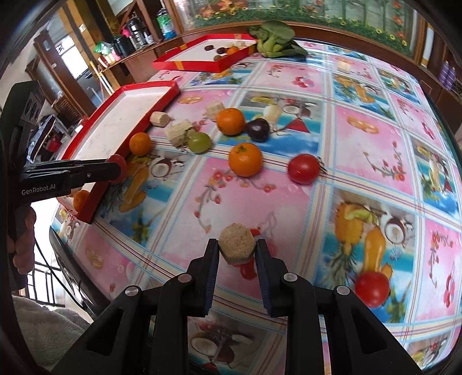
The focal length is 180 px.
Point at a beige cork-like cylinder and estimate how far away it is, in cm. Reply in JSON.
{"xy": [237, 244], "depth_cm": 11.2}
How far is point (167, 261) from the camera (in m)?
0.158
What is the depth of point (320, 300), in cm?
6.1
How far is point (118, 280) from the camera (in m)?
0.153
